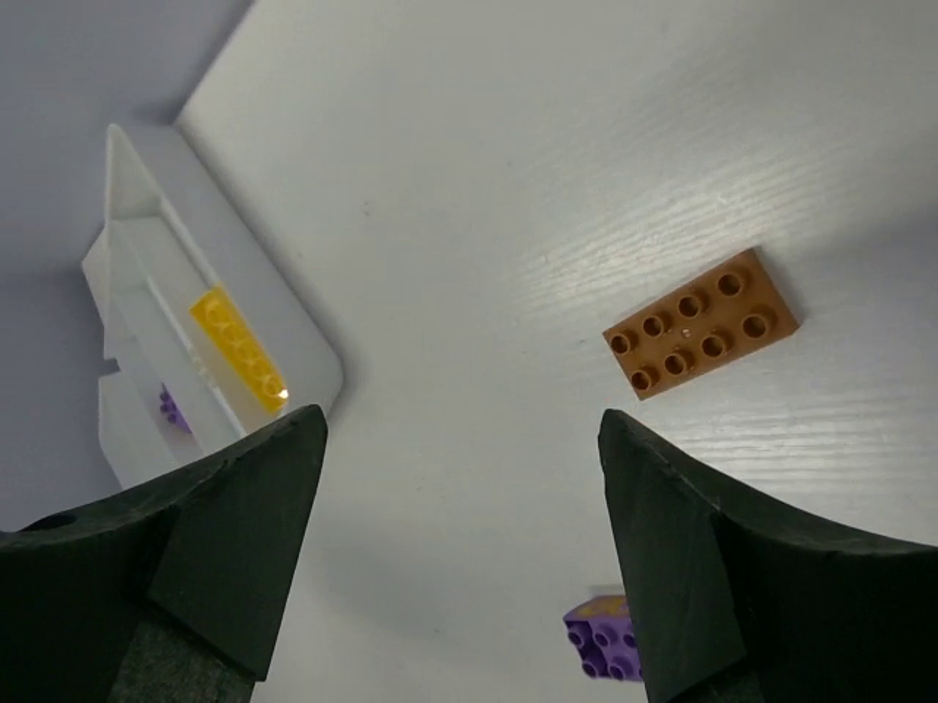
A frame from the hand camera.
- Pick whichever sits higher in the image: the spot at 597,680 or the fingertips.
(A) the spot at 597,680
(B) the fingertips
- B
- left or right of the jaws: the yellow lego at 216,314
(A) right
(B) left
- B
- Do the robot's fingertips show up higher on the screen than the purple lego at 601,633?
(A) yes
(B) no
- A
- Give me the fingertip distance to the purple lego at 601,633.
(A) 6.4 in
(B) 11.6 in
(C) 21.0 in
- A
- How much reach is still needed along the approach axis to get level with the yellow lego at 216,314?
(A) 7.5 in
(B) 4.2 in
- A
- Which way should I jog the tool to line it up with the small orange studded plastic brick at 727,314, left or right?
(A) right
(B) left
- A
